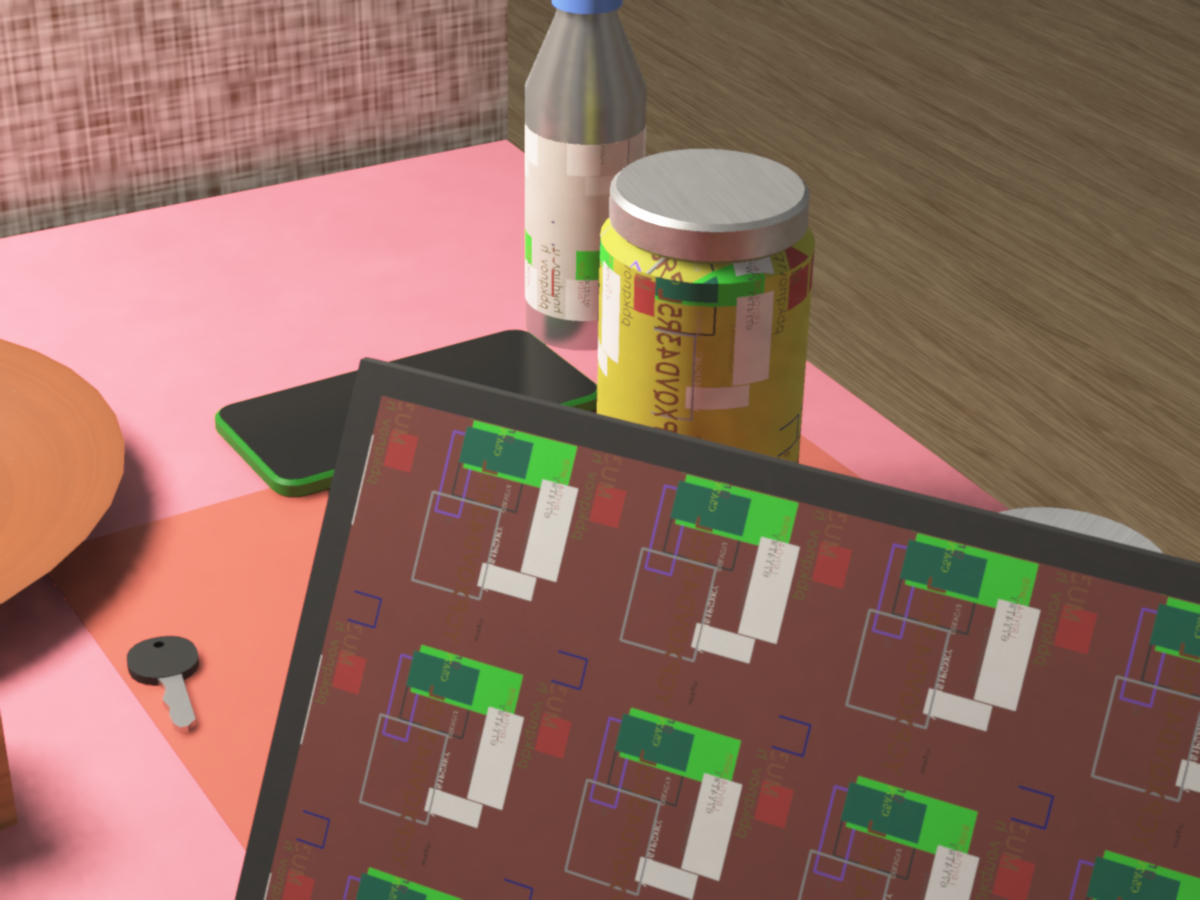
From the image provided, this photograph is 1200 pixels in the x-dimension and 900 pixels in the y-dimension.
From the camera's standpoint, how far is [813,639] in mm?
526

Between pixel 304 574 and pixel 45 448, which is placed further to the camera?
pixel 45 448

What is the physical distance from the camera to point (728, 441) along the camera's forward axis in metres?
0.772

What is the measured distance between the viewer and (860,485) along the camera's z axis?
524 mm

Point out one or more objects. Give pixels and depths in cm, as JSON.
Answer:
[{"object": "key", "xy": [167, 673], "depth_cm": 74.7}]

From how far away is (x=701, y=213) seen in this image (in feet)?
2.431

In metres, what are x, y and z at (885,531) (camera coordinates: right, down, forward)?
(0.069, 0.020, 0.521)

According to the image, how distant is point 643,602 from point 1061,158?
243.1 cm

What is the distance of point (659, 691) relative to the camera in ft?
1.770

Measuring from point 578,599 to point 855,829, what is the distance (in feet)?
0.296

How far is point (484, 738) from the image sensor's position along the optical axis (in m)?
0.556

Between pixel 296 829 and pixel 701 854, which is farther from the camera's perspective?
pixel 296 829

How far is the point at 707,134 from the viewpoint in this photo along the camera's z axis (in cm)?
291.1

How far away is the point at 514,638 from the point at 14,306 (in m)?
0.521

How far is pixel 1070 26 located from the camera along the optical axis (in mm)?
3315

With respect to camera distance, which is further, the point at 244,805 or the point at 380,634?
the point at 244,805

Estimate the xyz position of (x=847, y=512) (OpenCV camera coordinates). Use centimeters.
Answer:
(6.0, 1.5, 52.5)

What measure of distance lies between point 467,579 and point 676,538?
58mm
